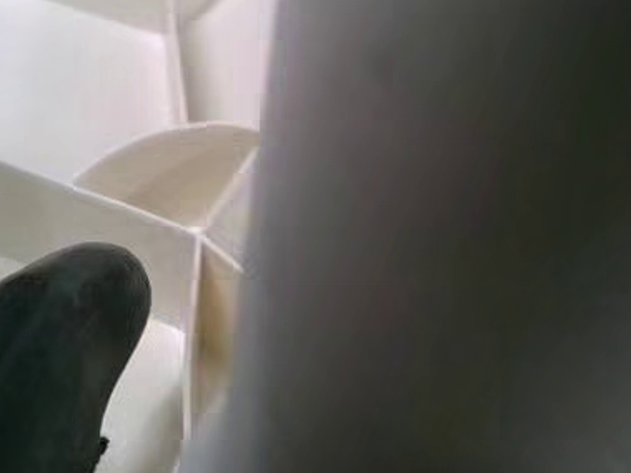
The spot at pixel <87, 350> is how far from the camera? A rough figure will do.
about 7cm

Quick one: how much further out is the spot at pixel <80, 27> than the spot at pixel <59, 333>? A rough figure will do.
about 14cm

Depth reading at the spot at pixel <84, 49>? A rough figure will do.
about 20cm

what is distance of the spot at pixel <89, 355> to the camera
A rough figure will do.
about 7cm

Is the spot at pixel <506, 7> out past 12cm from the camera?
no

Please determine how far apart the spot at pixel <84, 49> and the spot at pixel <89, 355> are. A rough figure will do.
about 15cm

